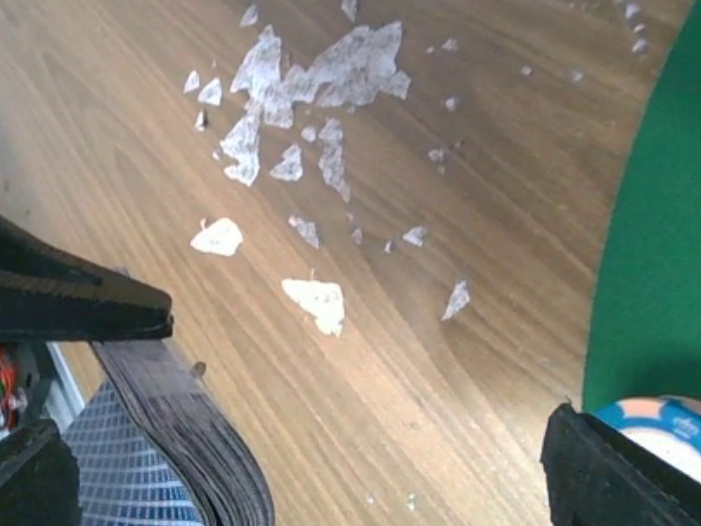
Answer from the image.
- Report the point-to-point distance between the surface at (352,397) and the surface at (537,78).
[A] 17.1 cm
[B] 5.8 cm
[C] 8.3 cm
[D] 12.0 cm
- D
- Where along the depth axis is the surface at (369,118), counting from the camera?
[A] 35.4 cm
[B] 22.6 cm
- B
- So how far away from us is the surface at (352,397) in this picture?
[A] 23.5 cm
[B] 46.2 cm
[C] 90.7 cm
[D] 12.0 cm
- A
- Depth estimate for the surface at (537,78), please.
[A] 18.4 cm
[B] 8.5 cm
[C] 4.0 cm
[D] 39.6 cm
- A
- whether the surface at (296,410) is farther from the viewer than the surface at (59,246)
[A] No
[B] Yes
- A
